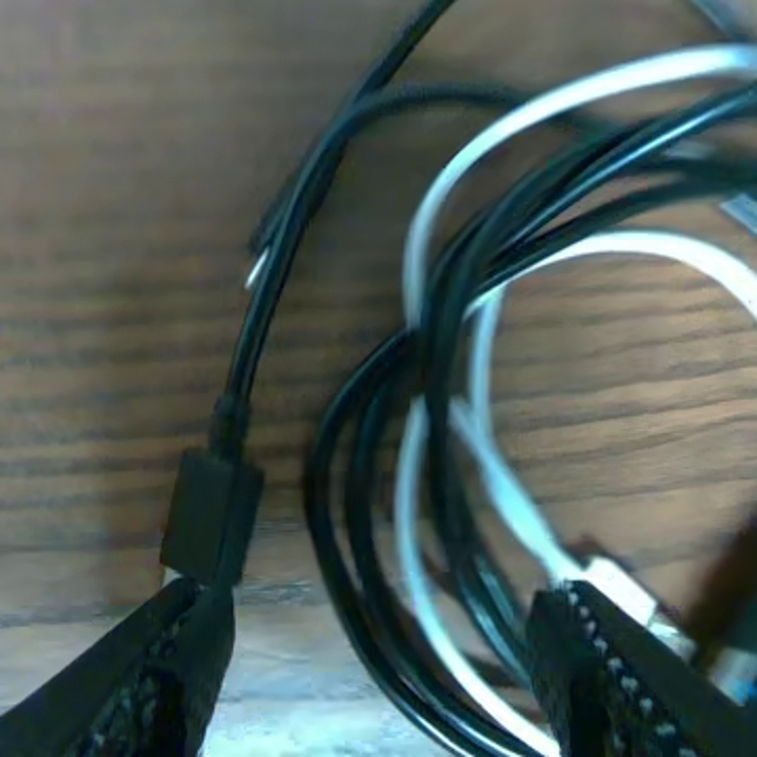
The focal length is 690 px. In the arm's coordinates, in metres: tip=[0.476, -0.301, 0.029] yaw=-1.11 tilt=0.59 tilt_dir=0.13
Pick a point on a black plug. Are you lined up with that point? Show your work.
Black plug: at (211, 516)
Going straight down, the gripper lands at: (340, 578)
Gap right in the picture: about -0.023 m
Gap up in the picture: about 0.012 m
Picture right, in the arm's axes = (cos(yaw), sin(yaw)) = (cos(-1.11), sin(-1.11)) = (0.445, -0.896)
Picture up, in the arm's axes = (-sin(yaw), cos(yaw)) = (0.896, 0.445)
Move = gap right * picture right + gap up * picture up = -0.023 * (0.445, -0.896) + 0.012 * (0.896, 0.445) = (0.001, 0.026) m
New position = tip + move = (0.476, -0.301) + (0.001, 0.026) = (0.477, -0.275) m
Distance to move = sqrt(0.001^2 + 0.026^2) = 0.026 m
Lined up (within 0.02 m)? 0.026 >= 0.02, so no
